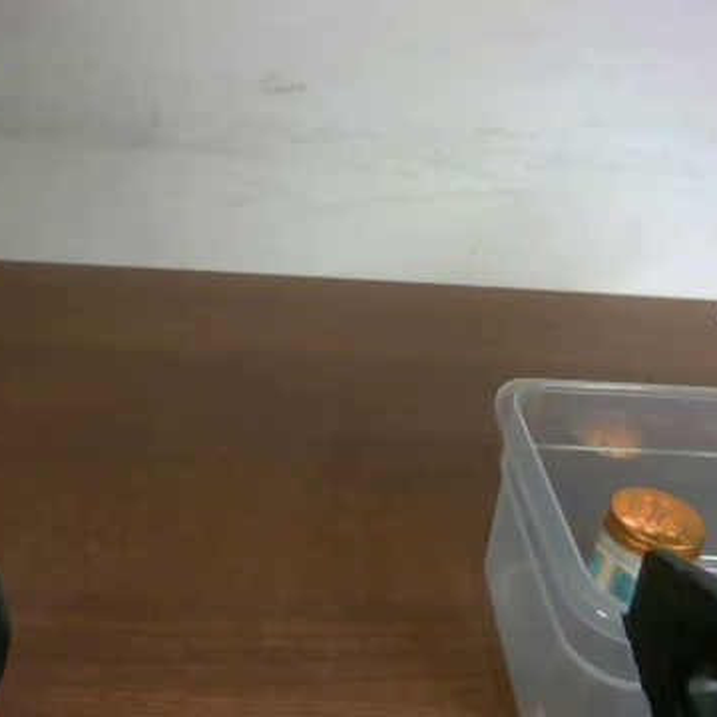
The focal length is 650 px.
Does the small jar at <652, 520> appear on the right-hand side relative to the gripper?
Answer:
yes
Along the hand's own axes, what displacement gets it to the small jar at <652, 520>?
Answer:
right by 0.145 meters, down by 0.117 meters, forward by 0.155 meters
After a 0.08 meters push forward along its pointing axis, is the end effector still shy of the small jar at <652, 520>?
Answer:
yes
